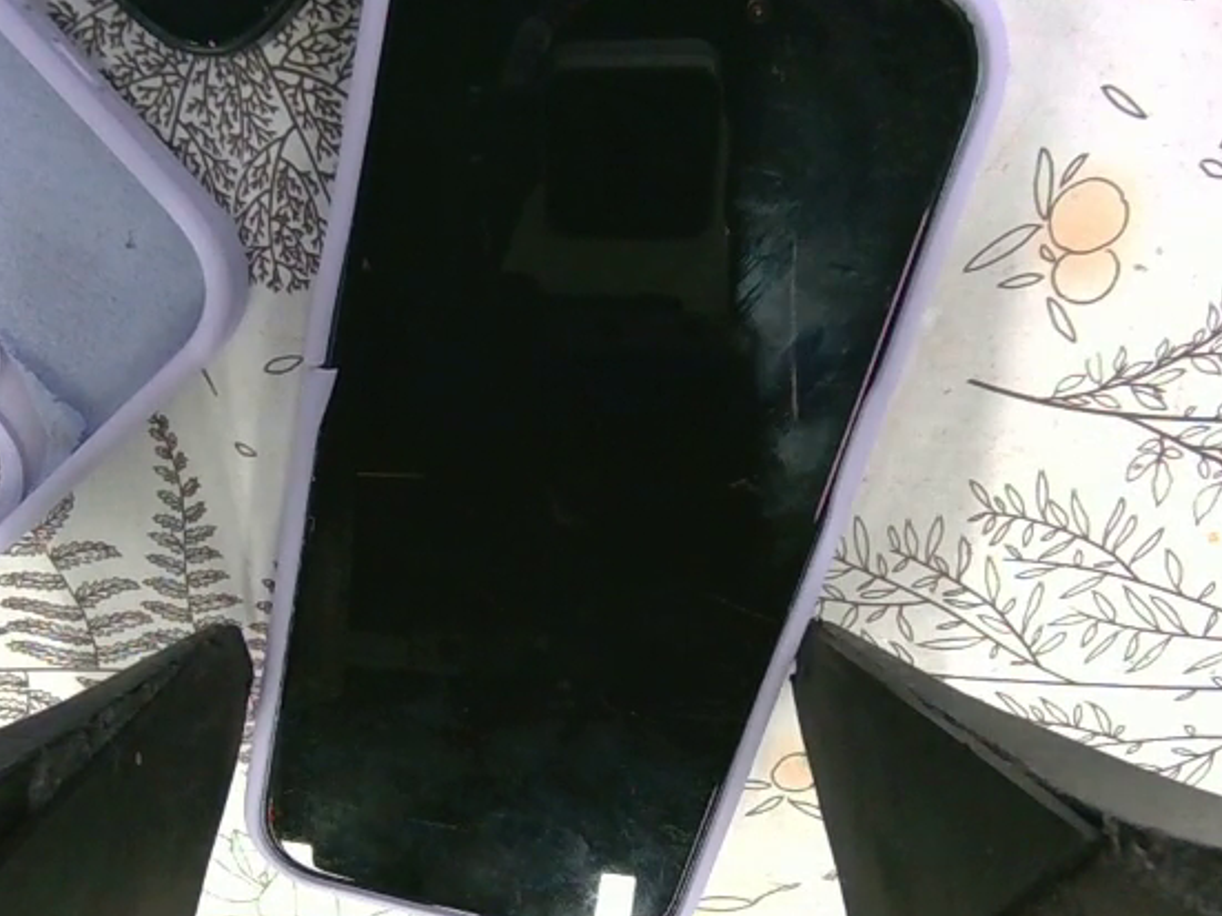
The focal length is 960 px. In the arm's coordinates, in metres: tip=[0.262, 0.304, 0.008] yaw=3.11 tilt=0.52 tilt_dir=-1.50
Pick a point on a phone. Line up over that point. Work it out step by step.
Phone: pixel (655, 169)
Going straight down, the gripper lands at: (518, 647)
Offset right in the image ≈ 0.018 m
Offset up in the image ≈ 0.070 m
Image right, in the arm's axes = (cos(yaw), sin(yaw)) = (cos(3.11), sin(3.11)) = (-1.000, 0.032)
Image up, in the arm's axes = (-sin(yaw), cos(yaw)) = (-0.032, -1.000)
Move = offset right × image right + offset up × image up = 0.018 × (-1.000, 0.032) + 0.070 × (-0.032, -1.000) = (-0.020, -0.069) m
Target = tip + move = (0.262, 0.304) + (-0.020, -0.069) = (0.242, 0.235) m
Length of the move = √((-0.020)² + (-0.069)²) = 0.072 m
Lined up before moving (within 0.02 m)? 0.072 ≥ 0.02, so no
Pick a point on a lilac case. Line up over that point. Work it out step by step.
Lilac case: pixel (988, 36)
Going straight down, the gripper lands at: (518, 647)
Offset right in the image ≈ 0.055 m
Offset up in the image ≈ 0.084 m
Image right, in the arm's axes = (cos(yaw), sin(yaw)) = (cos(3.11), sin(3.11)) = (-1.000, 0.032)
Image up, in the arm's axes = (-sin(yaw), cos(yaw)) = (-0.032, -1.000)
Move = offset right × image right + offset up × image up = 0.055 × (-1.000, 0.032) + 0.084 × (-0.032, -1.000) = (-0.058, -0.082) m
Target = tip + move = (0.262, 0.304) + (-0.058, -0.082) = (0.204, 0.222) m
Length of the move = √((-0.058)² + (-0.082)²) = 0.100 m
Lined up before moving (within 0.02 m)? 0.100 ≥ 0.02, so no
